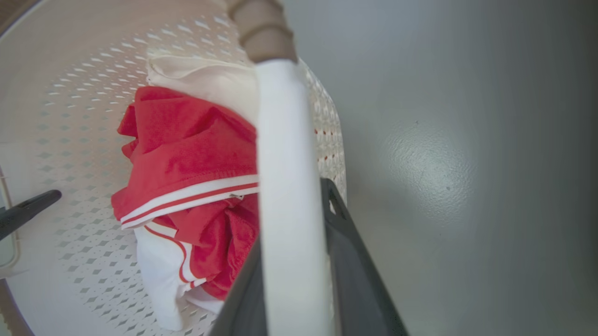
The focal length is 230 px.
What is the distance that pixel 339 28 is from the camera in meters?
0.23

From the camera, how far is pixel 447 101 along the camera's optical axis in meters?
0.20

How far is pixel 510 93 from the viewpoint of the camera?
7.17 inches

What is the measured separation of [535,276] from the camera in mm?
185

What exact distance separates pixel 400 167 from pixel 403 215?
0.05m

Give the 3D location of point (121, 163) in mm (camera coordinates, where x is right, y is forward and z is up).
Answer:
(-185, 232, 4)

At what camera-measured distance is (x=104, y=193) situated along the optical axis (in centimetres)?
22.2

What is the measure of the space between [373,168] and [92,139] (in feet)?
0.90

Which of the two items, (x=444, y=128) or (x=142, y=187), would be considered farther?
(x=444, y=128)

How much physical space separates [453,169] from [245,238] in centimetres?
18.5

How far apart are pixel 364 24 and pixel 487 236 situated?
22.5 cm

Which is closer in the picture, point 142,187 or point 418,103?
point 142,187

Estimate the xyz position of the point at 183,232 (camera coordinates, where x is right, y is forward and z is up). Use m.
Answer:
(-0.079, 0.153, -0.044)

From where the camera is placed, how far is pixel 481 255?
0.651ft

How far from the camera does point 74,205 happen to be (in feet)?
0.68

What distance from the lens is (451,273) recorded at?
0.682 ft

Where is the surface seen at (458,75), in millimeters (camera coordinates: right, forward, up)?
(137, 195, 79)

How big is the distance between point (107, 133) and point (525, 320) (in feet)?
1.40

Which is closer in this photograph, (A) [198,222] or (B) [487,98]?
(A) [198,222]

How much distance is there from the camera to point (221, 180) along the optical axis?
0.474ft

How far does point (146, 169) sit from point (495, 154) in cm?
27.0
